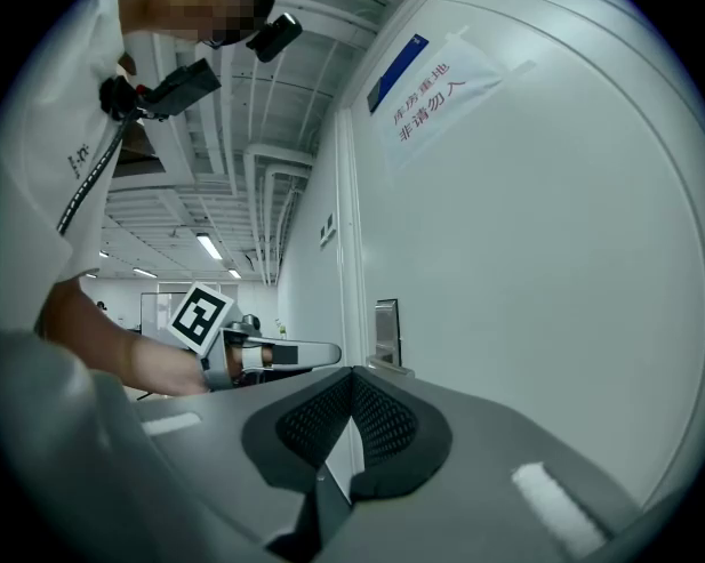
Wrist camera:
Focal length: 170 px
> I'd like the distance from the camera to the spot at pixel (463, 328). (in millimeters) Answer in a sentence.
The spot at pixel (463, 328) sits 215 mm from the camera.
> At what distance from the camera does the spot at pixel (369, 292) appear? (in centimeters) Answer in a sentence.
In this image, the depth of the spot at pixel (369, 292) is roughly 44.2 cm.
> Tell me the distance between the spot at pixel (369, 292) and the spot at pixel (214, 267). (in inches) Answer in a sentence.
The distance separating the spot at pixel (369, 292) and the spot at pixel (214, 267) is roughly 175.3 in.
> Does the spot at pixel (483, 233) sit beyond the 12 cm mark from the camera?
Yes.
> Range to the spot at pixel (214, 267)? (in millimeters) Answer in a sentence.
The camera sees the spot at pixel (214, 267) at a depth of 3413 mm.
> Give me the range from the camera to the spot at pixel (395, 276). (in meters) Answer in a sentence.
The camera is separated from the spot at pixel (395, 276) by 0.352 m.
